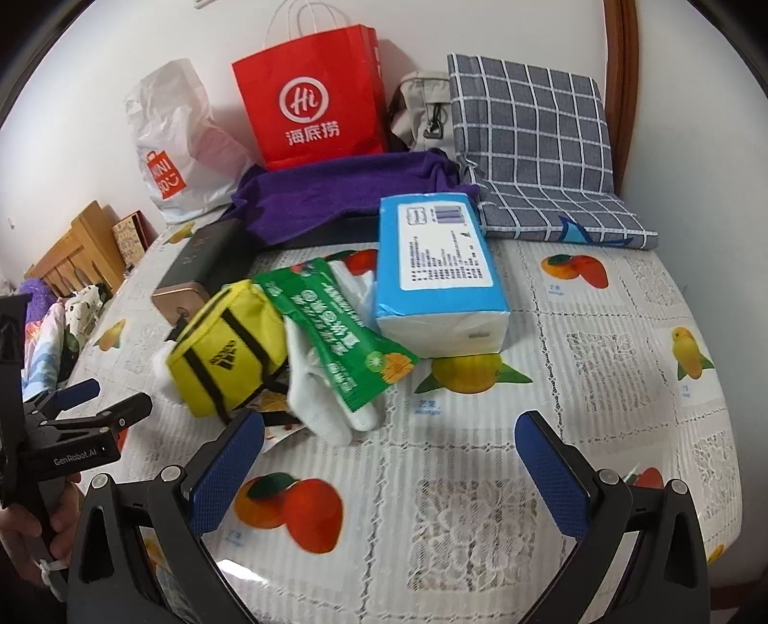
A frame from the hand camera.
If the red paper bag at (313, 91) were pushed to the green packet, would it move closer to the viewer or farther from the viewer?
Answer: Closer
Is the blue tissue pack wider than 16 cm in width? (Y/N)
Answer: N
To end up at the blue tissue pack, should the yellow pouch be nudged left or right?
Answer: Right
